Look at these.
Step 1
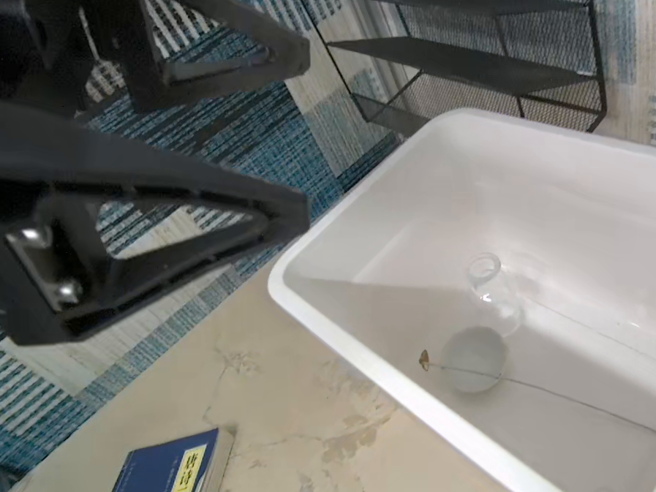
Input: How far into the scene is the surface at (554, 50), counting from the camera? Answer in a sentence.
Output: In camera coordinates, the surface at (554, 50) has a depth of 50.4 cm.
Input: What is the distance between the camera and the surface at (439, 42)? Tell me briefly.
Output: The surface at (439, 42) is at a depth of 64.2 cm.
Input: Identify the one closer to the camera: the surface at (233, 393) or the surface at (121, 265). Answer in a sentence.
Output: Between the surface at (233, 393) and the surface at (121, 265), the one closer to the camera is the surface at (121, 265).
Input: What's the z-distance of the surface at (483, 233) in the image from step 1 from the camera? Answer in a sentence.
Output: From the lens, the surface at (483, 233) in the image from step 1 is about 50.4 cm away.
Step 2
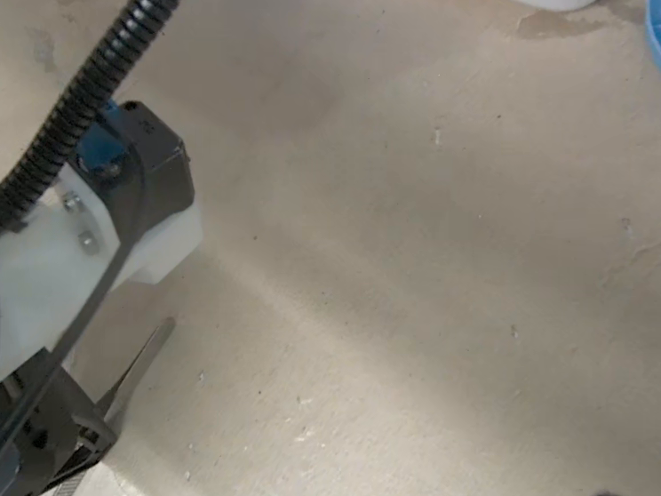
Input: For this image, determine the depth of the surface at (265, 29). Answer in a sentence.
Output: The camera sees the surface at (265, 29) at a depth of 29.1 cm.
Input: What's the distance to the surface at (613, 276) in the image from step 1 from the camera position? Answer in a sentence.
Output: In camera coordinates, the surface at (613, 276) in the image from step 1 has a depth of 39.2 cm.
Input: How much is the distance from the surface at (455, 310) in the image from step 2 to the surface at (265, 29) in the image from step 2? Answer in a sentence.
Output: The distance from the surface at (455, 310) in the image from step 2 to the surface at (265, 29) in the image from step 2 is 15.8 cm.
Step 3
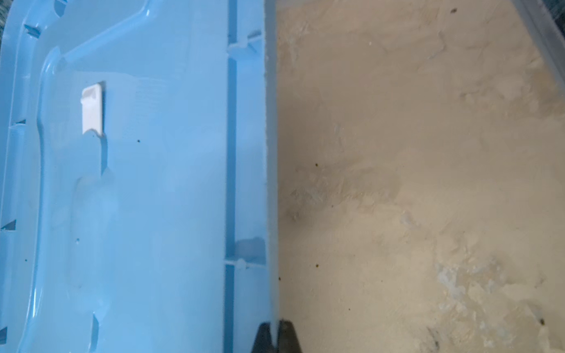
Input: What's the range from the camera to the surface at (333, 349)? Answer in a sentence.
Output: From the viewpoint of this photo, the surface at (333, 349) is 19.0 cm away.
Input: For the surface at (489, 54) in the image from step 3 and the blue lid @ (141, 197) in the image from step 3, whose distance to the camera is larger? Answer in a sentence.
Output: Looking at the surface at (489, 54) in the image from step 3 and the blue lid @ (141, 197) in the image from step 3, the one further back is the surface at (489, 54) in the image from step 3.
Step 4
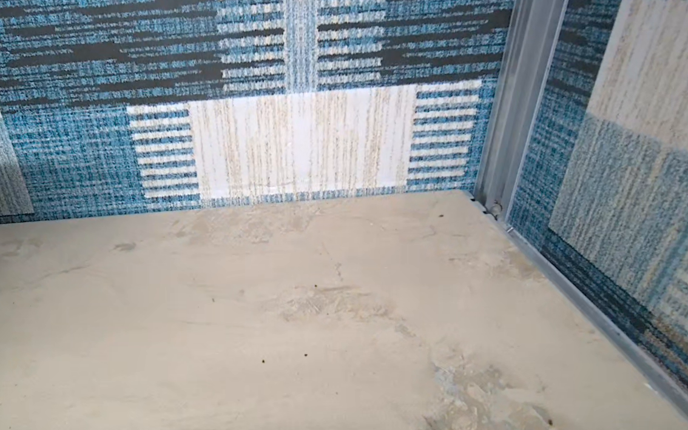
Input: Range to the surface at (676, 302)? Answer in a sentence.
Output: The distance from the camera to the surface at (676, 302) is 35.0 cm.
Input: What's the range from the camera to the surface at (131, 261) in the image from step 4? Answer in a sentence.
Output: The camera sees the surface at (131, 261) in the image from step 4 at a depth of 35.3 cm.
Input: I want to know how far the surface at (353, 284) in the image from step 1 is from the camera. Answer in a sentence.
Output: The surface at (353, 284) in the image from step 1 sits 44.7 cm from the camera.
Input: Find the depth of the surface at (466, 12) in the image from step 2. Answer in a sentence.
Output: The camera depth at the surface at (466, 12) in the image from step 2 is 26.1 cm.
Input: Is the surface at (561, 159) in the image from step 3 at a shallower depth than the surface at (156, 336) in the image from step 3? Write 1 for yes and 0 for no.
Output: 0
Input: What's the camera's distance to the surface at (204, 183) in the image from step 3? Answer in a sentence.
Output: The range from the camera to the surface at (204, 183) in the image from step 3 is 11.6 cm.
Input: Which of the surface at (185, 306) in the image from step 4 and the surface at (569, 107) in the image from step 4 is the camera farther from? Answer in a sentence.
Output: In terms of distance to the camera, between the surface at (185, 306) in the image from step 4 and the surface at (569, 107) in the image from step 4 the larger belongs to the surface at (569, 107) in the image from step 4.
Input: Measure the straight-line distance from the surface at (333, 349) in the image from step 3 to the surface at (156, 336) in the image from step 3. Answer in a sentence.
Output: The surface at (156, 336) in the image from step 3 lies at a distance from the surface at (333, 349) in the image from step 3 of about 12.5 cm.
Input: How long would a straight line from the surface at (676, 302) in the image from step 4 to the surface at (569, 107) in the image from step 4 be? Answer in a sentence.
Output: Measured point to point, the surface at (676, 302) in the image from step 4 and the surface at (569, 107) in the image from step 4 are 18.6 cm apart.
